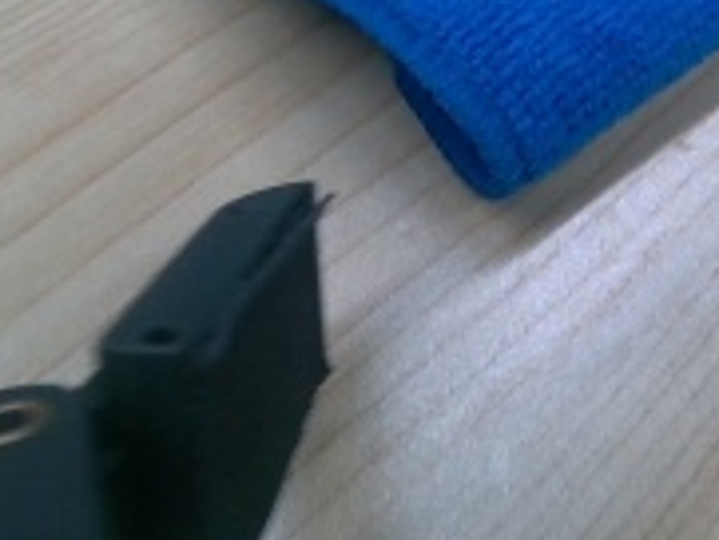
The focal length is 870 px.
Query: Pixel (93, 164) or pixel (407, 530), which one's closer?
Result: Pixel (407, 530)
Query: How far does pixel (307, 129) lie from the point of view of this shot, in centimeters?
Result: About 13.4 cm
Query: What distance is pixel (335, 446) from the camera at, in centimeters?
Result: About 11.5 cm
